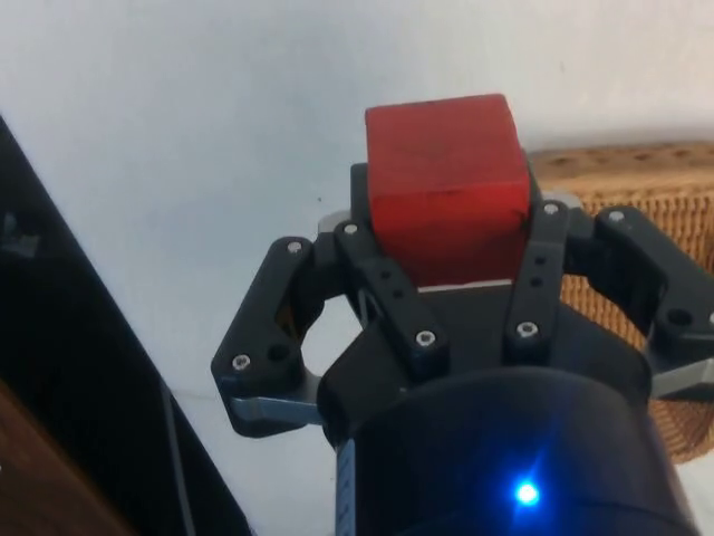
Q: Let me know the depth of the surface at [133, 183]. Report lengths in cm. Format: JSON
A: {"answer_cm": 44.2}
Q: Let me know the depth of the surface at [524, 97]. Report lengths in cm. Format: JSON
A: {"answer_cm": 37.8}
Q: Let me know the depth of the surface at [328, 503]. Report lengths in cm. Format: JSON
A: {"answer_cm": 78.8}
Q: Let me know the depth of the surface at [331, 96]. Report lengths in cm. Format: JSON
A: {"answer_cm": 38.4}
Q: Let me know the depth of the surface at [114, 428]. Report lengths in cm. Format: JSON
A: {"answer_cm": 107.0}
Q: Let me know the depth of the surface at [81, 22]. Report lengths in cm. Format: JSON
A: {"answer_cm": 36.1}
